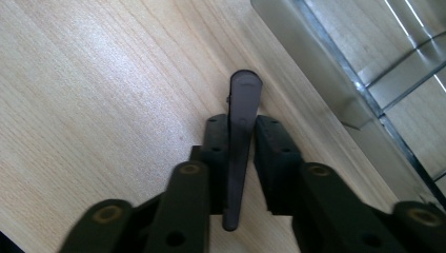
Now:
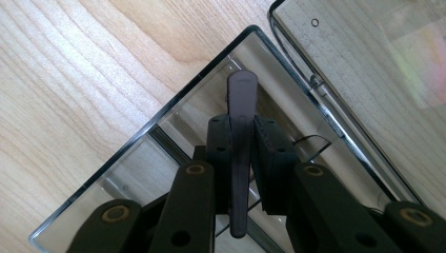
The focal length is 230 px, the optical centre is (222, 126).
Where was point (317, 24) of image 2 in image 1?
out of view
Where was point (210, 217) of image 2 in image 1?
on the gripper
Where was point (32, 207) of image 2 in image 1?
[156, 41]
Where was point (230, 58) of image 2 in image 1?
out of view
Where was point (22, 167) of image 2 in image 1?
out of view
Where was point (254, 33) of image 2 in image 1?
out of view
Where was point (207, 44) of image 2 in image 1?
out of view
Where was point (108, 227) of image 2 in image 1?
on the gripper
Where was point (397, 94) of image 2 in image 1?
out of view
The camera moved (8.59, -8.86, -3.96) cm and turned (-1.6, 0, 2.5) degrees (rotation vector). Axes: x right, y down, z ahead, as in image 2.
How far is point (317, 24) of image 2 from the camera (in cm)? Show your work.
In image 1: out of view, so can't triangulate
Depth by eye ≈ 11.8 cm
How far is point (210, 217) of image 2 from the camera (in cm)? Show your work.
In image 1: it moves with the camera, so can't triangulate
Depth by eye ≈ 5.3 cm
